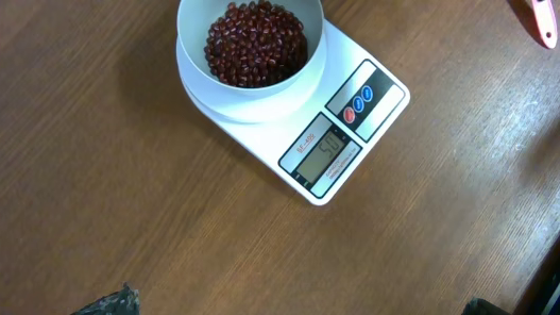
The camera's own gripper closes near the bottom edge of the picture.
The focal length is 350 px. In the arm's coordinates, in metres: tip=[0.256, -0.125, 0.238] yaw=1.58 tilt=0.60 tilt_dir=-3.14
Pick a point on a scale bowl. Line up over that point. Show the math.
Scale bowl: at (190, 19)
Where the gripper would land: (302, 262)
Gap right in the picture: about -0.098 m
Gap up in the picture: about 0.205 m
Picture right, in the arm's axes = (cos(yaw), sin(yaw)) = (cos(1.58), sin(1.58)) = (-0.009, 1.000)
Picture up, in the arm's axes = (-sin(yaw), cos(yaw)) = (-1.000, -0.009)
Move = gap right * picture right + gap up * picture up = -0.098 * (-0.009, 1.000) + 0.205 * (-1.000, -0.009) = (-0.204, -0.100) m
Target = tip + move = (0.256, -0.125) + (-0.204, -0.100) = (0.052, -0.225) m
Distance to move = sqrt((-0.204)^2 + (-0.100)^2) = 0.227 m
Already lined up (within 0.02 m)? 0.227 >= 0.02, so no
